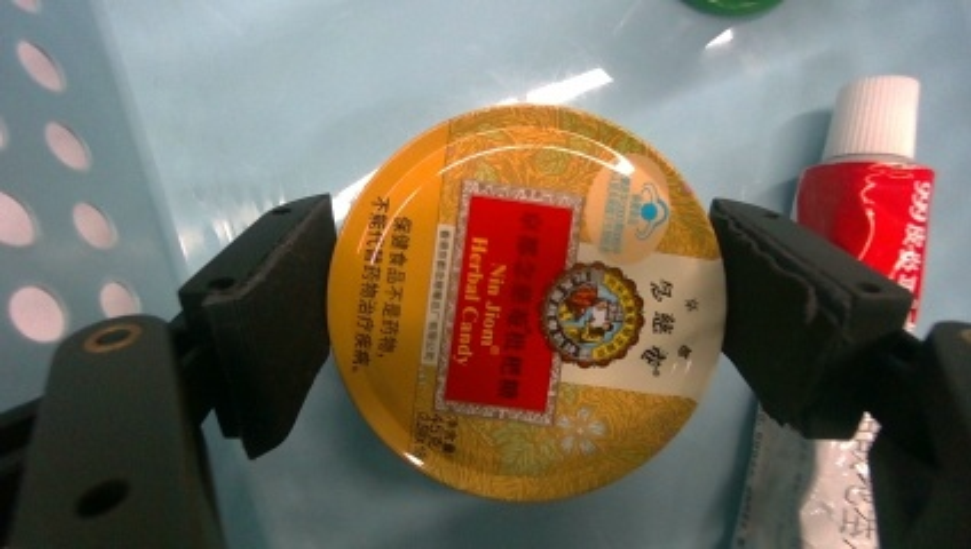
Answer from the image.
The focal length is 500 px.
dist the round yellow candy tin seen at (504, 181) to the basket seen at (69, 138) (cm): 8
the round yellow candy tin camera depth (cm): 8
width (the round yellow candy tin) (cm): 6
